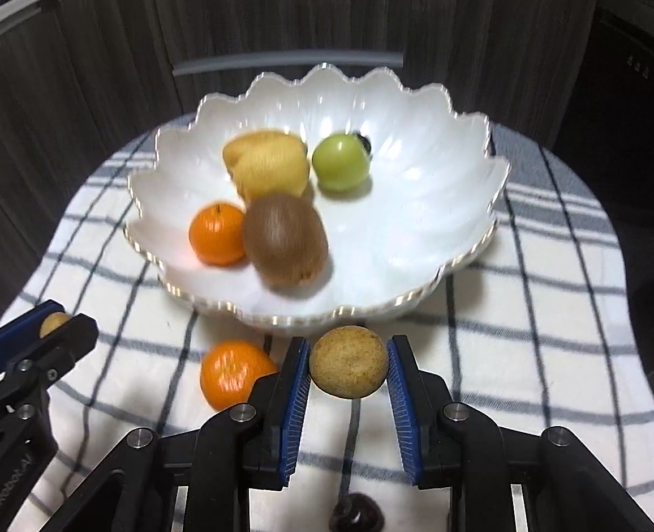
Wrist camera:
Looking through the camera, the surface at (252,57) is about 0.705 metres away.
distance from the surface at (69,378) to the surface at (370,283) is roughly 0.242 metres
The distance between the camera and the surface at (589,403) comes out to 0.170 metres.
The camera depth at the surface at (344,225) is 0.270 metres.
From the surface at (568,195) to the surface at (344,225) it is 0.234 metres.
The surface at (585,103) appears at a camera distance of 0.524 metres.
